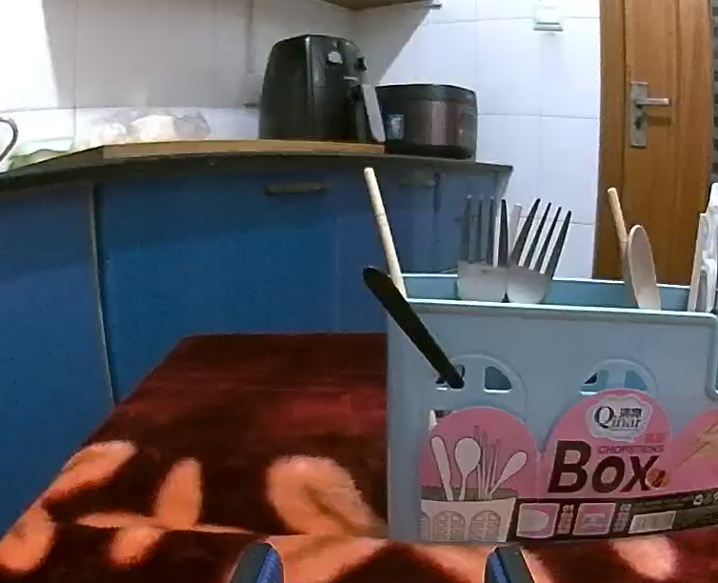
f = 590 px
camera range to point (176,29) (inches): 50
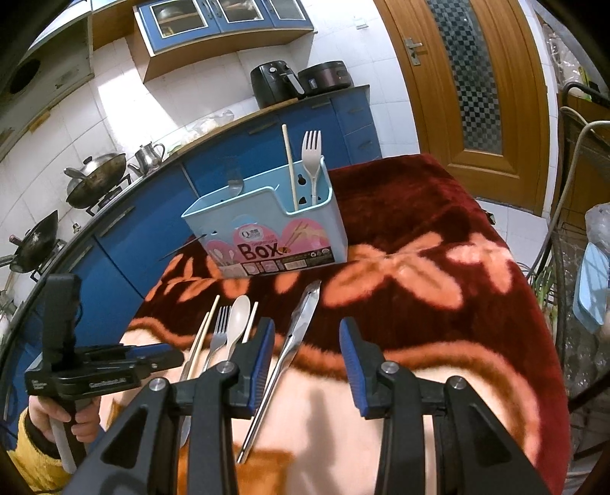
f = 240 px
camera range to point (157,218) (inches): 26
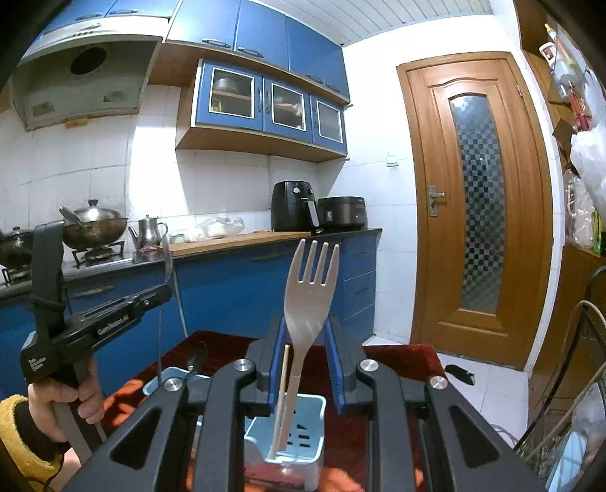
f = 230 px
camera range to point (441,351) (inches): 49
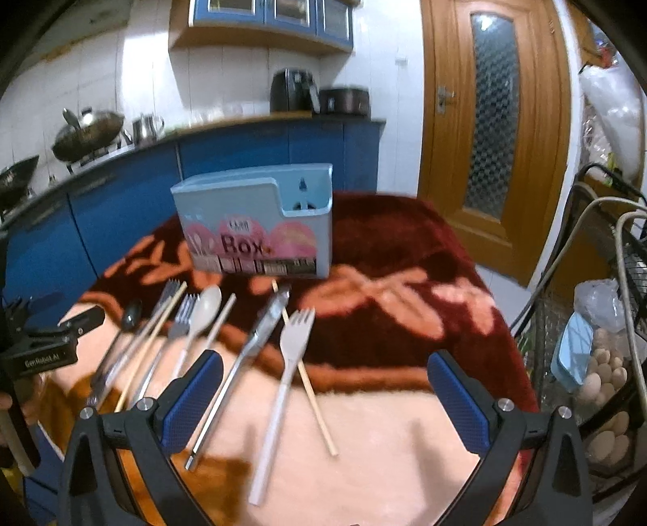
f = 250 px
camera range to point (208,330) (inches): 8
